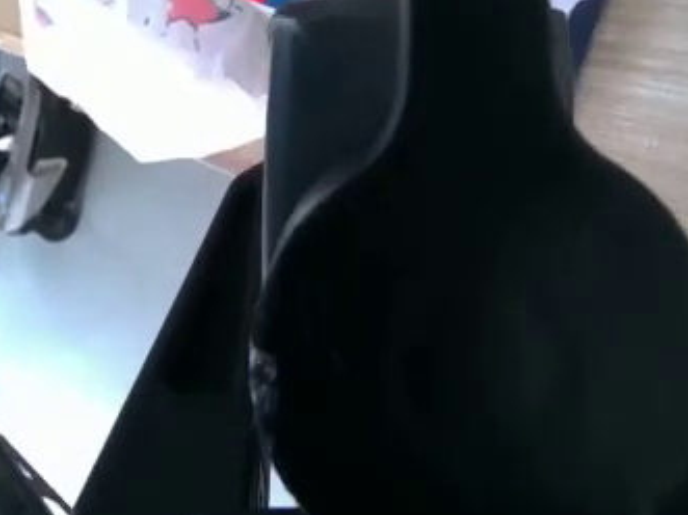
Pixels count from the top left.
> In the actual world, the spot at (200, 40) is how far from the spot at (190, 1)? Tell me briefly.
Around 4 centimeters, point to point.
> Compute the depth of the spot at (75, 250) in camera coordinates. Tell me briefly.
The spot at (75, 250) sits about 240 centimeters away.
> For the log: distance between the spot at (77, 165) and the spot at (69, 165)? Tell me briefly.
Somewhere around 4 centimeters.
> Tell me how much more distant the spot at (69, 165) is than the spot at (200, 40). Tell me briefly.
By about 178 centimeters.
